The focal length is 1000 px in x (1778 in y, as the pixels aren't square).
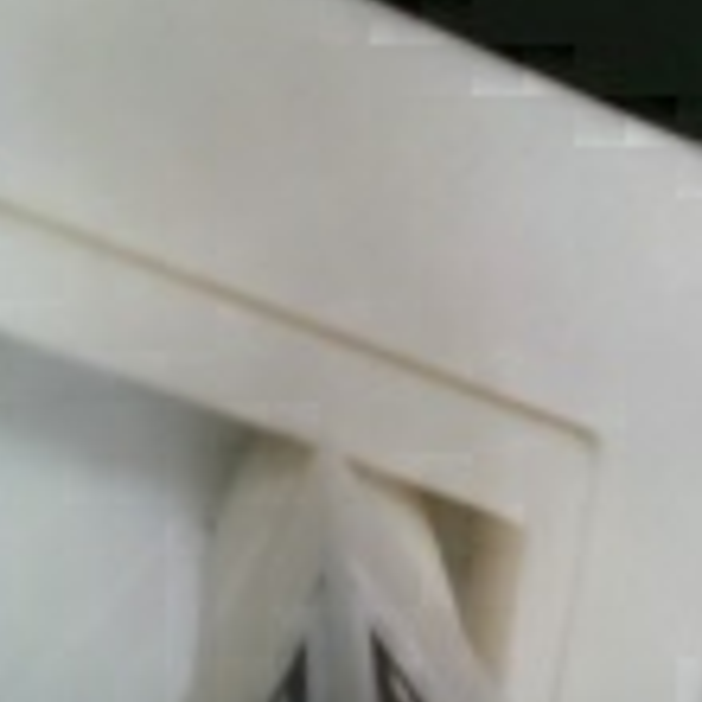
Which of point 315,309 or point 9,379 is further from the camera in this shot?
point 9,379

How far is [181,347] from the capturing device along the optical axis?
0.111 metres

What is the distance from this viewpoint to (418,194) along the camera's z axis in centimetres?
11.1

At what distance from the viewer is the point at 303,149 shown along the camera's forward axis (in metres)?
0.110

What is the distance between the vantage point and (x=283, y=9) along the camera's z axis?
0.108 m

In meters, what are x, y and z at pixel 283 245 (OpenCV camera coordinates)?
(-0.007, -0.006, 0.111)

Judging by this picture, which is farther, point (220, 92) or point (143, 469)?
point (143, 469)

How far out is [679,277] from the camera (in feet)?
0.377

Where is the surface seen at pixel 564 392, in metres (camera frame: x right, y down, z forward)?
(0.025, 0.003, 0.116)

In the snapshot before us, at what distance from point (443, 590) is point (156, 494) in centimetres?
4.3

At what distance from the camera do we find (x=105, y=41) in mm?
107

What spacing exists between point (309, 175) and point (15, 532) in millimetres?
55

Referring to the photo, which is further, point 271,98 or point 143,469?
point 143,469

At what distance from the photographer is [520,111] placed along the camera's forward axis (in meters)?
0.111

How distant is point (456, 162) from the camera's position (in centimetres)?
11.1

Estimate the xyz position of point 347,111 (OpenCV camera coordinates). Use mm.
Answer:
(0, -14, 110)

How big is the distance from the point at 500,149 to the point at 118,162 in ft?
0.135

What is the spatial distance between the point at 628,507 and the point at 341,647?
0.174ft

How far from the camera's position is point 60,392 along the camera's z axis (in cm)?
13.8

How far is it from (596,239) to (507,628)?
0.028 m
